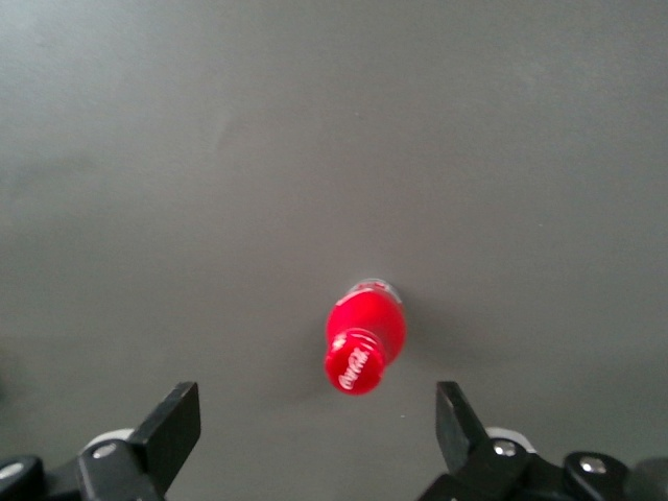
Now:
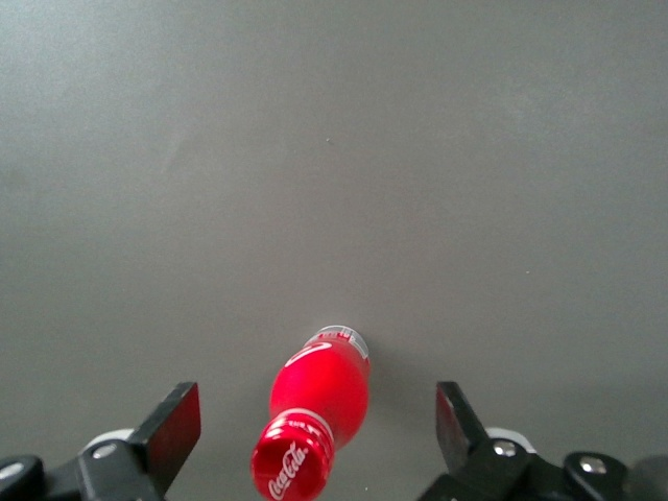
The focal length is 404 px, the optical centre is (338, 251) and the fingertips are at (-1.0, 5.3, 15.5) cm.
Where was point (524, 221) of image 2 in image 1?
[538, 180]
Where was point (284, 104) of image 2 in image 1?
[317, 84]
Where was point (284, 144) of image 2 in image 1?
[318, 120]
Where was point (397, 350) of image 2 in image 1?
[427, 298]
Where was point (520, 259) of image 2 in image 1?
[535, 214]
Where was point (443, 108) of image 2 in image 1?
[461, 79]
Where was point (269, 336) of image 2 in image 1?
[313, 290]
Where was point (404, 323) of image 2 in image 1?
[433, 274]
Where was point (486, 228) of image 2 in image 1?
[504, 187]
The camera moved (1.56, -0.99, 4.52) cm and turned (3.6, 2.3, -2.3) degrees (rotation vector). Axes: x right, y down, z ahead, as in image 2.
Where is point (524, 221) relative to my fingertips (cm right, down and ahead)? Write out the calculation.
In image 1: (538, 180)
Lens distortion: small
Without the rotation = (538, 180) rotated by (-3.6, -2.3, 2.3) degrees = (519, 215)
Parallax in y = 215 - 221 = -6 px, too small to triangulate
Depth ≈ 32.0 cm
Right of the camera = (x - centre x) × depth / focal length = (524 - 338) × 32.0 / 404 = 14.7 cm
Down from the camera = (y - centre y) × depth / focal length = (221 - 251) × 32.0 / 404 = -2.4 cm
From the fingertips = (right, down, depth) - fingertips = (14.7, -2.4, 32.0) - (-1.0, 5.3, 15.5) = (15.7, -7.7, 16.5) cm
Would the fingertips close on that exact spot? no
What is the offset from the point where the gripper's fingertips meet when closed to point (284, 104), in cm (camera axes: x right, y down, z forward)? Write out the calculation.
In image 1: (317, 84)
Lens distortion: small
Without the rotation = (317, 84) rotated by (-3.6, -2.3, 2.3) degrees = (307, 112)
Parallax in x = 307 - 284 = 23 px
Pixels from centre = 307 - 338 = -31 px
Depth = (focal length × move right - pixels from centre × move ahead) / parallax = (404 × 1.56 - (-31) × 4.52) / 23 = (630.24 - (-140.12)) / 23 = 770.36 / 23 = 33.5 cm
Right of the camera = (x - centre x) × depth / focal length = (284 - 338) × 33.5 / 404 = -4.5 cm
Down from the camera = (y - centre y) × depth / focal length = (104 - 251) × 33.5 / 404 = -12.2 cm
From the fingertips = (right, down, depth) - fingertips = (-4.5, -12.2, 33.5) - (-1.0, 5.3, 15.5) = (-3.5, -17.5, 18.0) cm
Would the fingertips close on that exact spot? no
